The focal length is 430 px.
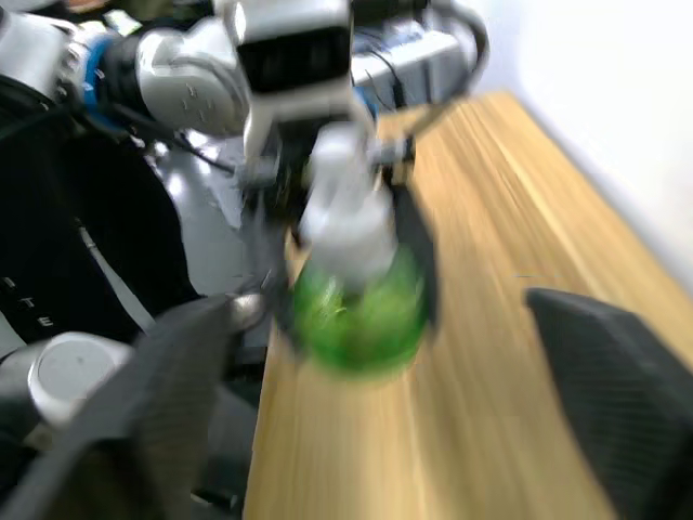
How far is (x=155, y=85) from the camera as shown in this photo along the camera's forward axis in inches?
10.22

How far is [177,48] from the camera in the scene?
253mm

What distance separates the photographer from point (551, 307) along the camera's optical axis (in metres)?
0.094

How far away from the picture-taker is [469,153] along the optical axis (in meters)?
0.566

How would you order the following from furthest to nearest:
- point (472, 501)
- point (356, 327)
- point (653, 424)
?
point (472, 501), point (356, 327), point (653, 424)

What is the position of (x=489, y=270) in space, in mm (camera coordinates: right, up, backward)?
(136, -9, -398)

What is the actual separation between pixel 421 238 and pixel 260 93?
0.089 meters

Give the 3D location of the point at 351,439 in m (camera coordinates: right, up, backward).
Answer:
(0.004, -0.128, -0.301)

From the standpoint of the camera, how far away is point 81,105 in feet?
0.963

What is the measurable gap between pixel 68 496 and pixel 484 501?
26.1cm

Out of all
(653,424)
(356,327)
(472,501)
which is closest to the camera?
(653,424)

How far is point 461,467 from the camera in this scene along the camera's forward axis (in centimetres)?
27.1

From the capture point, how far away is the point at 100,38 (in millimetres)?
285

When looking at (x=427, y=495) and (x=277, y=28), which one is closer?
(x=277, y=28)

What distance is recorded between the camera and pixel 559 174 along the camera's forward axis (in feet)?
1.620

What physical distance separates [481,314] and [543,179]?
0.740 ft

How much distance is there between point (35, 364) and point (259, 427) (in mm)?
184

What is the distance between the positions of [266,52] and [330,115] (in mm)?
37

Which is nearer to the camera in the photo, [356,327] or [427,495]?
[356,327]

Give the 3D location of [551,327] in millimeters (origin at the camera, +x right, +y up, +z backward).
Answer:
(46, -15, -93)

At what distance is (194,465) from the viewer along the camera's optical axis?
0.078 m

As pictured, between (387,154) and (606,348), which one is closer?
(606,348)

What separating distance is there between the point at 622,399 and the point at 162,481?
77mm
